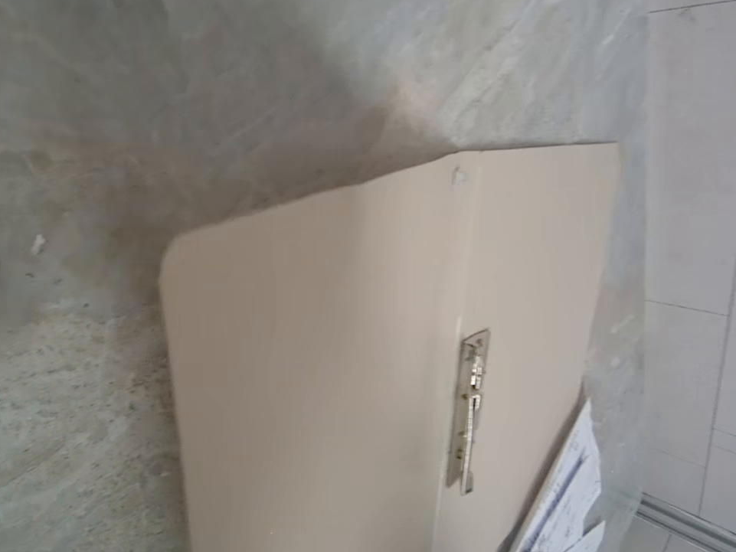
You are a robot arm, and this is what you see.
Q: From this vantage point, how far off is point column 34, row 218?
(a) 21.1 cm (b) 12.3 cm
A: b
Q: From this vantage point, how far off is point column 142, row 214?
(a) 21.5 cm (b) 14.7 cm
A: b
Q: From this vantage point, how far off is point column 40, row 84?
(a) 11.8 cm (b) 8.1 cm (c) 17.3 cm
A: a
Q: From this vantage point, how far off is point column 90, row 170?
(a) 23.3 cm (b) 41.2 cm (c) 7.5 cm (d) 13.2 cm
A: d
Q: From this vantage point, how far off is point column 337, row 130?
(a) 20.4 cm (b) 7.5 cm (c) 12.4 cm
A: a
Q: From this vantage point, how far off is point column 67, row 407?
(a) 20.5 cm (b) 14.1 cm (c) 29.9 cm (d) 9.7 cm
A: b
